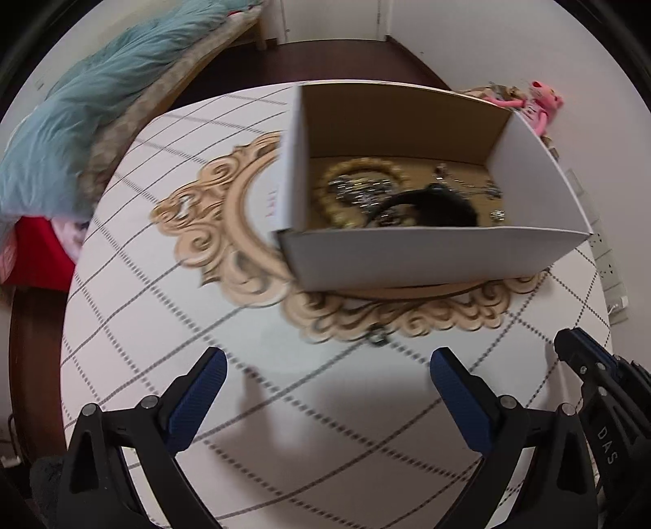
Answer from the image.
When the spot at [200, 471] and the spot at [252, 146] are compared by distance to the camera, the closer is the spot at [200, 471].
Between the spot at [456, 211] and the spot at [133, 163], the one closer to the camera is the spot at [456, 211].
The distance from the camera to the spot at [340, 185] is 16.9cm.
